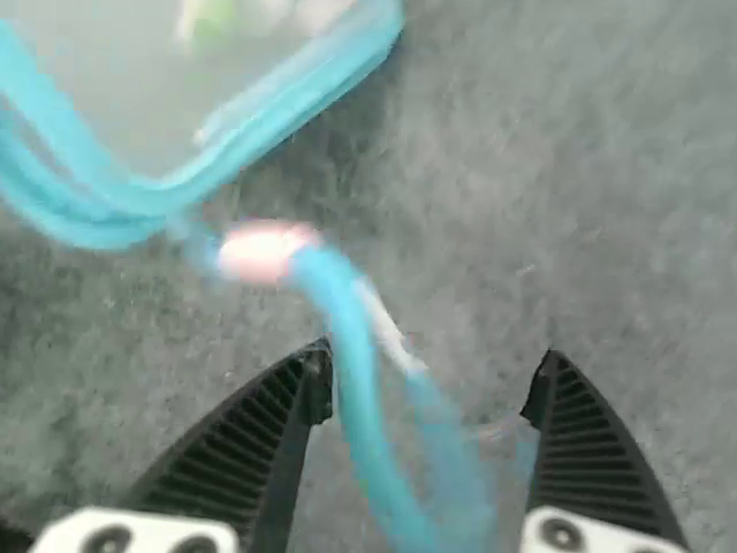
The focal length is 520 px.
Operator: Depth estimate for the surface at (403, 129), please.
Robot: The distance from the camera to the surface at (403, 129) comes out to 288mm.
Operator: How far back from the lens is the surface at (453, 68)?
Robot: Seen from the camera, the surface at (453, 68) lies at a depth of 293mm.
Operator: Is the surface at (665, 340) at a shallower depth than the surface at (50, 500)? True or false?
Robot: False.
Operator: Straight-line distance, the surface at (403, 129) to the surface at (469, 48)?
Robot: The surface at (469, 48) lies at a distance from the surface at (403, 129) of about 61mm.
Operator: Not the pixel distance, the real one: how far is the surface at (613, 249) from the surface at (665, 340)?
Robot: A string stretched from the surface at (613, 249) to the surface at (665, 340) would measure 67mm.
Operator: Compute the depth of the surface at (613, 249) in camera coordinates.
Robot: The distance from the camera to the surface at (613, 249) comes out to 317mm.
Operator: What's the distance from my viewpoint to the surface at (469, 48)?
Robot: The camera is separated from the surface at (469, 48) by 295mm.
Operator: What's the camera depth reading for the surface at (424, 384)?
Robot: The surface at (424, 384) lies at roughly 297mm from the camera.
